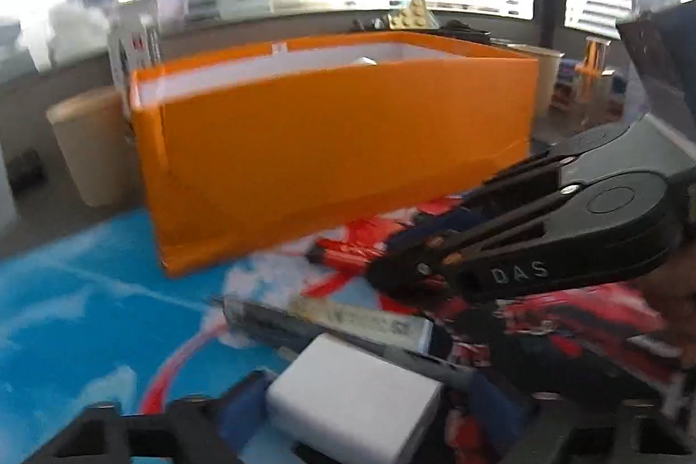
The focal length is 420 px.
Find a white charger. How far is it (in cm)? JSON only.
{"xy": [355, 413], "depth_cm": 12.4}
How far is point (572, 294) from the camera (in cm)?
21.5
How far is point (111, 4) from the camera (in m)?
0.361
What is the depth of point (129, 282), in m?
0.224
